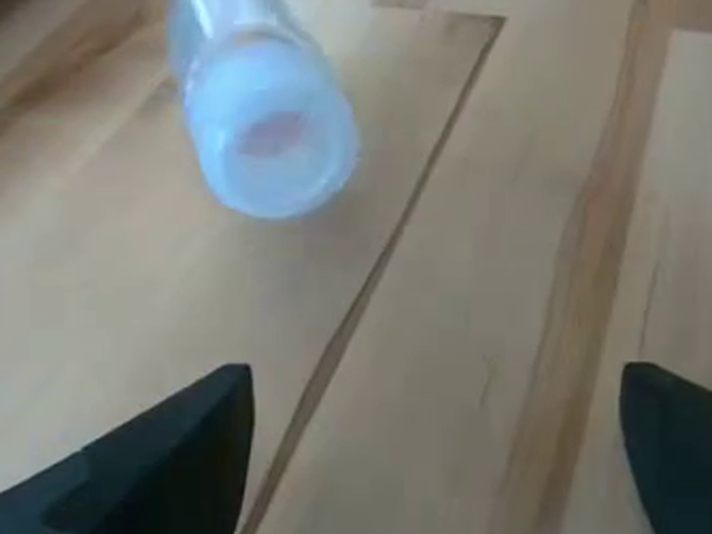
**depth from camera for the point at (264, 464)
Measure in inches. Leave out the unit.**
4.3

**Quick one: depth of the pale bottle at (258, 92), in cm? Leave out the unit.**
13.0

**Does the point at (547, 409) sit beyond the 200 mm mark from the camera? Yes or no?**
no

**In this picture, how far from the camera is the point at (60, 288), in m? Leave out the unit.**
0.144

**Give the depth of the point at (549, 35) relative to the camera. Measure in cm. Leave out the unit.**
17.4

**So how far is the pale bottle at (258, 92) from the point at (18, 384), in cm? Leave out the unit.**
7.0

